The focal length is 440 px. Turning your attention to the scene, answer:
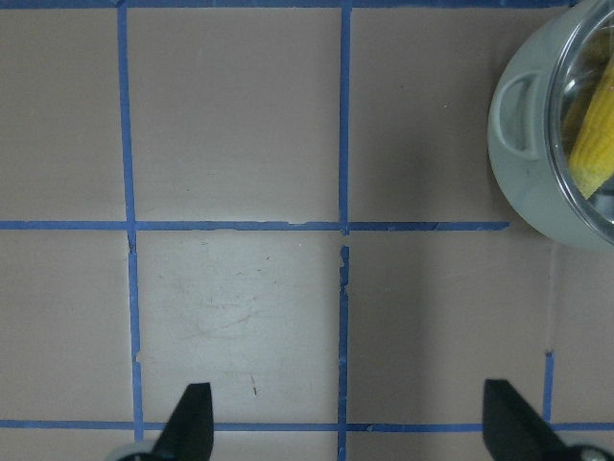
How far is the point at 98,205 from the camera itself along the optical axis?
0.491 m

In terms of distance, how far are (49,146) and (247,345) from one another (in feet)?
1.012

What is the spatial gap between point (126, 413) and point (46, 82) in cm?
38.2

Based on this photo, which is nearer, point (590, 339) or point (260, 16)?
point (260, 16)

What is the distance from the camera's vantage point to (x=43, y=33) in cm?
47.0

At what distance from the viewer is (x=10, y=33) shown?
46.9cm

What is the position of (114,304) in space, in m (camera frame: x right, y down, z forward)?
(-0.221, 0.082, 0.504)

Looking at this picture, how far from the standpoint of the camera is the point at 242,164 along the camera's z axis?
0.486 meters

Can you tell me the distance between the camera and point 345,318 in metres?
0.507

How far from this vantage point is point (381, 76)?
475 mm

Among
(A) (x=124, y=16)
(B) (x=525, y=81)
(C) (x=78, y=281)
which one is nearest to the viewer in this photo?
(B) (x=525, y=81)

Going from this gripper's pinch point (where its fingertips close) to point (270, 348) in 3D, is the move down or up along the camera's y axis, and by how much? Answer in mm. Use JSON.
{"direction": "down", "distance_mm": 75}

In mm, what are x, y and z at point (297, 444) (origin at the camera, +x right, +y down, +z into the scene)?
(-14, 250, 525)

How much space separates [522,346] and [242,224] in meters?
0.349

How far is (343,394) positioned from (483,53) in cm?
40.8

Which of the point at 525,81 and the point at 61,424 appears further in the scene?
the point at 61,424

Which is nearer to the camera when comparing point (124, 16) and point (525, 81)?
point (525, 81)

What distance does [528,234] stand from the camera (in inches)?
19.53

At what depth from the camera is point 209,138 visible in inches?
19.01

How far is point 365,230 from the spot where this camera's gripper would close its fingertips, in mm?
343

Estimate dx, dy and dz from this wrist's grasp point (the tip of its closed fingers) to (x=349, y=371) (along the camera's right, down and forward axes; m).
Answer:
(0.034, 0.103, 0.354)

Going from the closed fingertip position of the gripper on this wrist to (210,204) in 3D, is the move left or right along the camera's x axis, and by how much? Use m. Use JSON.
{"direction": "left", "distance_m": 0.122}

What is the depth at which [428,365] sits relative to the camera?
0.514 m

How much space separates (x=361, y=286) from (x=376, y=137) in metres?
0.166

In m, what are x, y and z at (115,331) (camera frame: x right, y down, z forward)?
(-0.222, 0.114, 0.508)

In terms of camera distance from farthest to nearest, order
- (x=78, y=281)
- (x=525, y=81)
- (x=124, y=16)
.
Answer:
(x=78, y=281)
(x=124, y=16)
(x=525, y=81)

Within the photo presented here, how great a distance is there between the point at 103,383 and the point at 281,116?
1.207 ft
